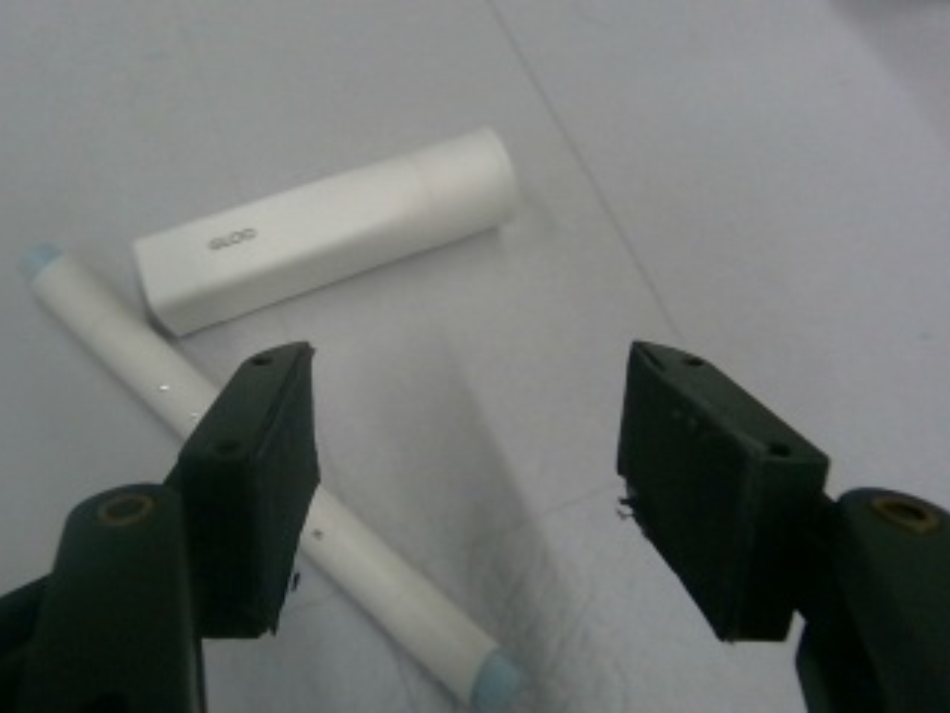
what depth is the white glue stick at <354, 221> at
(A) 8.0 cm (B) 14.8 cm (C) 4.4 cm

B

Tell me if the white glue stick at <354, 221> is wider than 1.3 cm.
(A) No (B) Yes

B

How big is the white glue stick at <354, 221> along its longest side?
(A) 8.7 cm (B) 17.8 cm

A

